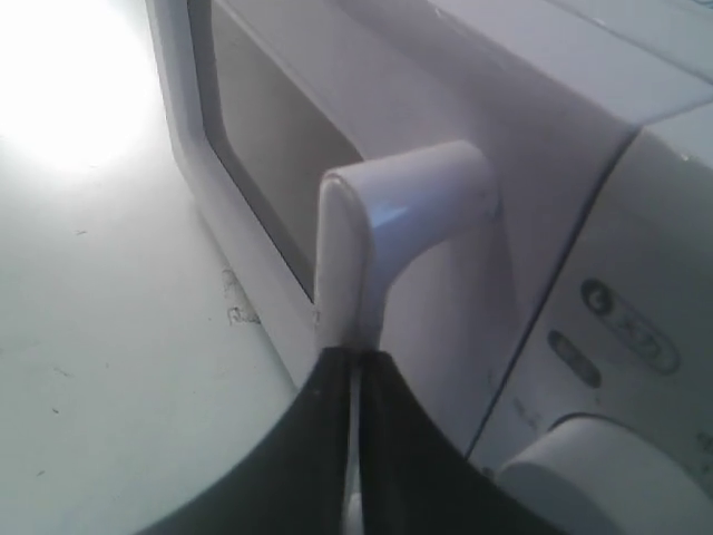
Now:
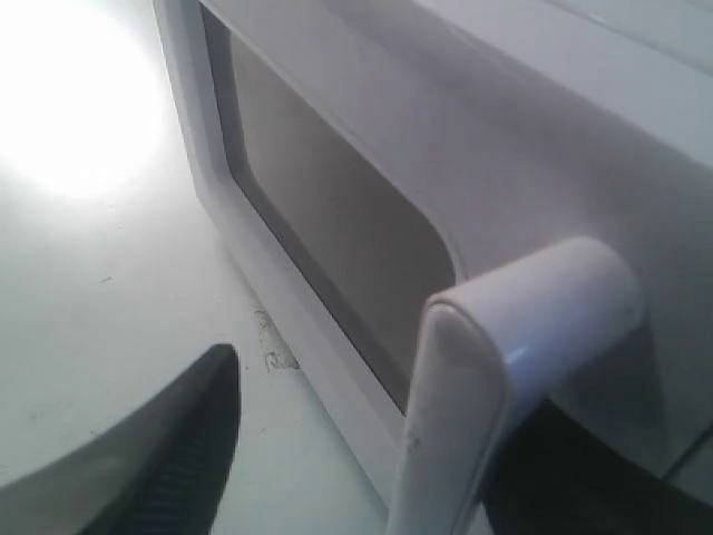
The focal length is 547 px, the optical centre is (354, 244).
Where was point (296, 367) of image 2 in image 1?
[257, 321]
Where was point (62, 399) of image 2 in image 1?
[31, 339]
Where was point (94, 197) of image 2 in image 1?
[74, 157]
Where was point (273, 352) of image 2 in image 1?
[236, 308]
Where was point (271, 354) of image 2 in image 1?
[234, 309]
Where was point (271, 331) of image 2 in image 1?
[236, 289]
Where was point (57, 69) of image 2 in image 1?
[47, 34]
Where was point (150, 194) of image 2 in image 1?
[130, 157]
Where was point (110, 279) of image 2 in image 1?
[85, 233]
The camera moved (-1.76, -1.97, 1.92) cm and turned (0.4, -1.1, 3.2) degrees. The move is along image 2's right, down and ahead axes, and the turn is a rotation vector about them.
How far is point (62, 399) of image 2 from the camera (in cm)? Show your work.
Match in image 1: (31, 339)
Lens distortion: small
With the camera's turn undone = (31, 339) rotated by (-0.4, 1.1, -3.2) degrees = (50, 359)
Parallax in y = 359 − 399 = -40 px
Pixels from centre = 359 − 244 = 115 px
Depth = (focal length × move down − pixels from centre × move ahead) ÷ parallax = (547 × (-1.97) − 115 × 1.92) ÷ (-40) = (-1077.59 − 220.8) ÷ (-40) = -1298.39 ÷ (-40) = 32.5 cm
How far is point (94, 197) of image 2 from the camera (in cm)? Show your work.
Match in image 1: (74, 157)
Lens distortion: small
With the camera's turn undone = (74, 157) rotated by (-0.4, 1.1, -3.2) degrees = (83, 177)
Parallax in y = 177 − 197 = -20 px
Pixels from centre = 177 − 244 = -67 px
Depth = (focal length × move down − pixels from centre × move ahead) ÷ parallax = (547 × (-1.97) − (-67) × 1.92) ÷ (-20) = (-1077.59 − (-128.64)) ÷ (-20) = -948.95 ÷ (-20) = 47.4 cm
